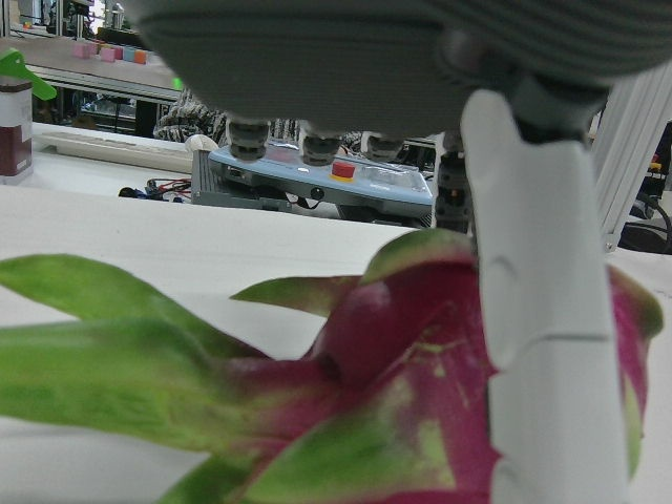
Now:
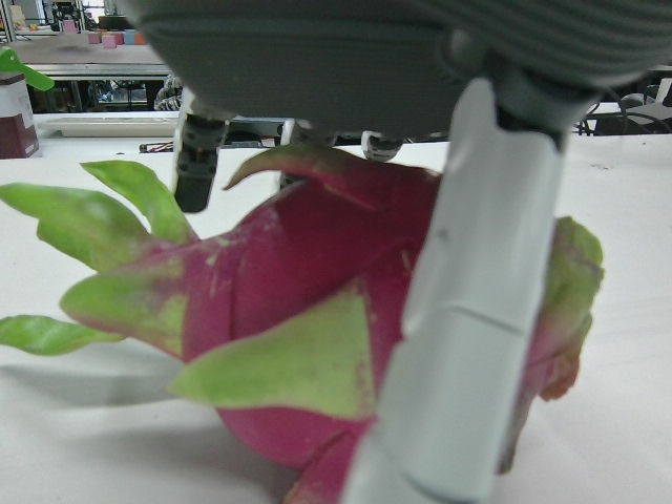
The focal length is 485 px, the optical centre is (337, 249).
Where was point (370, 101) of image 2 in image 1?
on the gripper
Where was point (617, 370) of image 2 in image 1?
out of view
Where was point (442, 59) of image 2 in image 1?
on the gripper
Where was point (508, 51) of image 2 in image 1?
on the gripper
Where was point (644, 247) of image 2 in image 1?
out of view
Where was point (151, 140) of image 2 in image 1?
[156, 173]
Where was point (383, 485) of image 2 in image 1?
out of view
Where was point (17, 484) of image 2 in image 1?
out of view
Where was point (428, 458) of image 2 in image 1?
out of view
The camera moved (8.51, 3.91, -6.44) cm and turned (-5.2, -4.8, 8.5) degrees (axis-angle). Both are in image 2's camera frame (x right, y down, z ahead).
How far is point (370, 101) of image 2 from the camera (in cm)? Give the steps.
Same point in image 1: it moves with the camera, so can't triangulate
Estimated depth ≈ 8.9 cm
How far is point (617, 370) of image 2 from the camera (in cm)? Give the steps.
Same point in image 1: out of view, so can't triangulate
Estimated depth ≈ 23.0 cm
